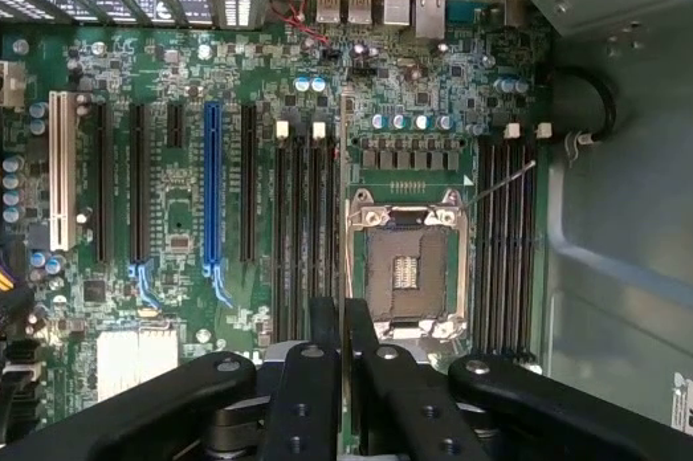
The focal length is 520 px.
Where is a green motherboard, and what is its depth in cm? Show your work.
Location: (233, 149)
Edge pixels: (7, 225), (469, 200)
Size in the image = sqrt((469 - 7)^2 + (225 - 200)^2) = 463 px
Physical size ≈ 26.9 cm
Depth = focal length * physical size / size in the image = 520 * 26.9 / 463 = 30.2 cm
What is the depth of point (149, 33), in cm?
29.4
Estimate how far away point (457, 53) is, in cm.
31.5
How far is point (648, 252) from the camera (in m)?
0.247
